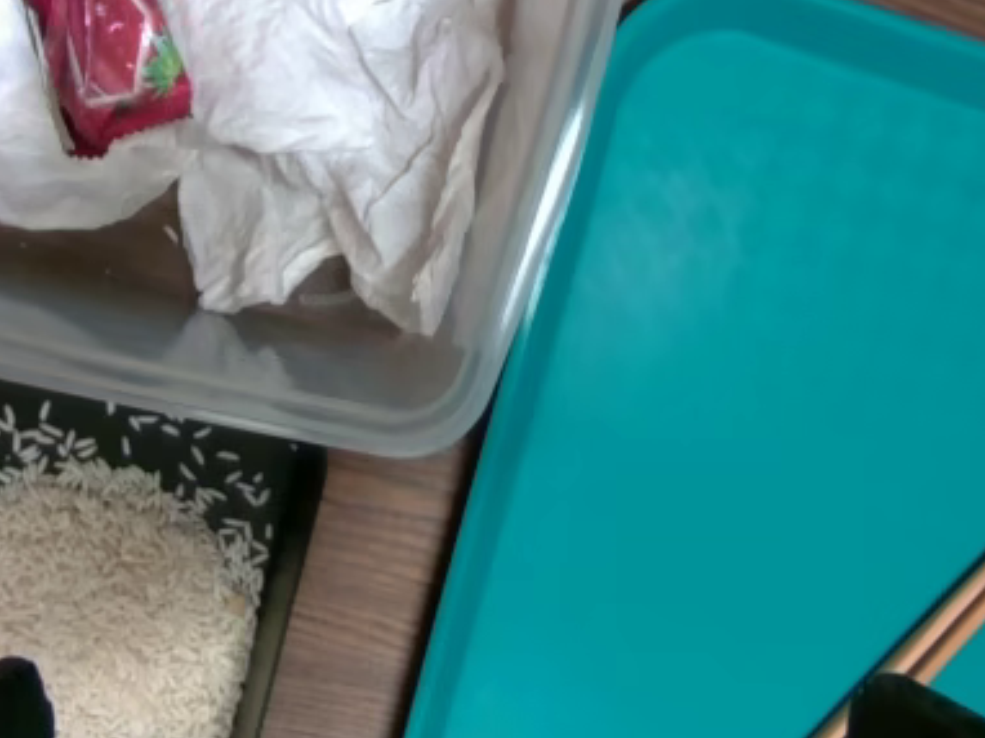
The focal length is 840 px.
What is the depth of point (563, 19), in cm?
17.8
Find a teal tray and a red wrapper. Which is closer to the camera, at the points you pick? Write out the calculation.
Teal tray: at (911, 269), depth ≈ 28.7 cm
Red wrapper: at (122, 89), depth ≈ 21.9 cm
Comparison: 21.9 < 28.7
Closer to the camera: red wrapper
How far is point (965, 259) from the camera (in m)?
0.29
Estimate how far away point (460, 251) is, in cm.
22.1
